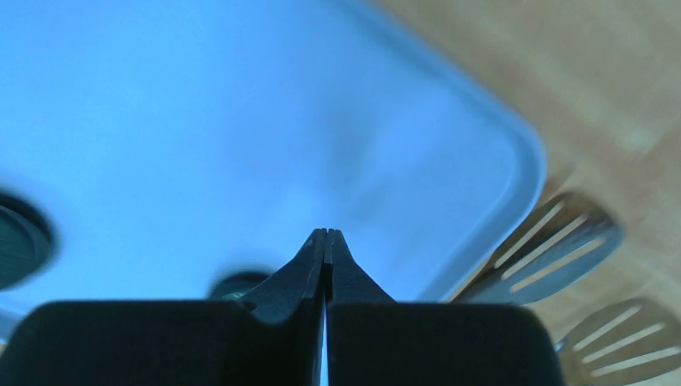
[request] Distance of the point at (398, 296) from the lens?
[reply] 0.203 meters.
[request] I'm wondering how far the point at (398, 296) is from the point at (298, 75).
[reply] 0.128 meters.
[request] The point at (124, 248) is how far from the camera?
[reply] 0.173 meters.
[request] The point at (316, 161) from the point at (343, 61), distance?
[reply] 0.043 meters.
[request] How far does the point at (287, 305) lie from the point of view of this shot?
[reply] 0.075 meters.
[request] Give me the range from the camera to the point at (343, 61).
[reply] 0.141 meters.
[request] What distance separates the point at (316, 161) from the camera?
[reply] 0.159 meters.
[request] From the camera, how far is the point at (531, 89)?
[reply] 0.154 meters.
